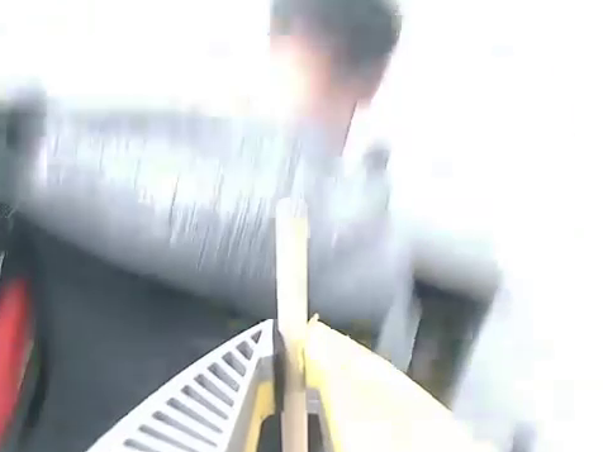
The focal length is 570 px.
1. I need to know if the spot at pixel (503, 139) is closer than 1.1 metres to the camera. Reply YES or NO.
NO
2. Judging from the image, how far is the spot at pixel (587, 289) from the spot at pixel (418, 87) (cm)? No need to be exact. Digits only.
66
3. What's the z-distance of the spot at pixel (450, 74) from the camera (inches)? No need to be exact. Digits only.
59
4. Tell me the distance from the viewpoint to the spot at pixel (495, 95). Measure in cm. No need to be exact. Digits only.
146
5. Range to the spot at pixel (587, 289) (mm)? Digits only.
1399
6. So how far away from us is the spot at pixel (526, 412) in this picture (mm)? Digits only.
1536
